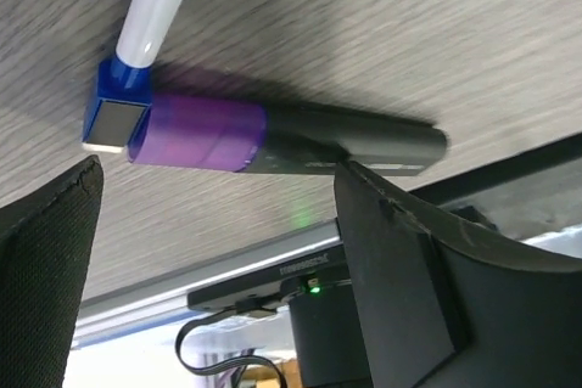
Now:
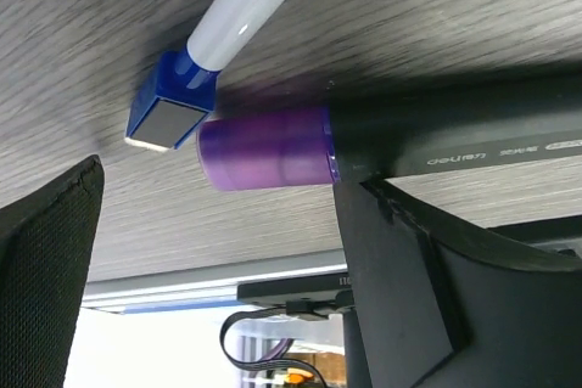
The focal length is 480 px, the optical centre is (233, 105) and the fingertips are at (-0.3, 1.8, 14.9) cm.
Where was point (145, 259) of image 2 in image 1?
[92, 279]
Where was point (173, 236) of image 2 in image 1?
[114, 248]
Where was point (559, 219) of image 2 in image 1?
[466, 174]
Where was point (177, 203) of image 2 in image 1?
[108, 211]
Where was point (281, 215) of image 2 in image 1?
[213, 209]
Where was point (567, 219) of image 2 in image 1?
[473, 173]
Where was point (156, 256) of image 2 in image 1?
[101, 273]
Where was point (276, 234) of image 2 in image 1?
[213, 229]
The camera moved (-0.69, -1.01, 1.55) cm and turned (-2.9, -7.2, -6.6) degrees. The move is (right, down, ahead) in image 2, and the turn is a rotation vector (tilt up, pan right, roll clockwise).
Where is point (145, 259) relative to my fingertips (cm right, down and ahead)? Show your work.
Same point in image 1: (92, 279)
Lens distortion: small
Corrected for the turn = (92, 279) rotated by (2.9, 7.2, 6.6) degrees = (140, 234)
Parallax in y = 234 - 259 = -25 px
Pixels from centre = 234 - 105 = 129 px
Depth = (focal length * move down - pixels from centre * move ahead) / parallax = (480 * (-1.01) - 129 * 1.55) / (-25) = (-484.8 - 199.95) / (-25) = -684.75 / (-25) = 27.4 cm
Right of the camera = (x - centre x) * depth / focal length = (145 - 233) * 27.4 / 480 = -5.0 cm
Down from the camera = (y - centre y) * depth / focal length = (259 - 105) * 27.4 / 480 = 8.8 cm
Offset = (right, down, depth) - fingertips = (-5.0, 8.8, 27.4) - (-0.3, 1.8, 14.9) = (-4.7, 7.0, 12.5) cm
If I closed now, would that point be between the fingertips? no
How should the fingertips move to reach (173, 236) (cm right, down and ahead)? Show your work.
Same point in image 1: (114, 248)
Lens distortion: small
Corrected for the turn = (114, 248) rotated by (2.9, 7.2, 6.6) degrees = (164, 208)
Parallax in y = 208 - 236 = -28 px
Pixels from centre = 208 - 105 = 103 px
Depth = (focal length * move down - pixels from centre * move ahead) / parallax = (480 * (-1.01) - 103 * 1.55) / (-28) = (-484.8 - 159.65) / (-28) = -644.45 / (-28) = 23.0 cm
Right of the camera = (x - centre x) * depth / focal length = (173 - 233) * 23.0 / 480 = -2.9 cm
Down from the camera = (y - centre y) * depth / focal length = (236 - 105) * 23.0 / 480 = 6.3 cm
Offset = (right, down, depth) - fingertips = (-2.9, 6.3, 23.0) - (-0.3, 1.8, 14.9) = (-2.6, 4.5, 8.1) cm
If I closed now, would that point be between the fingertips? no
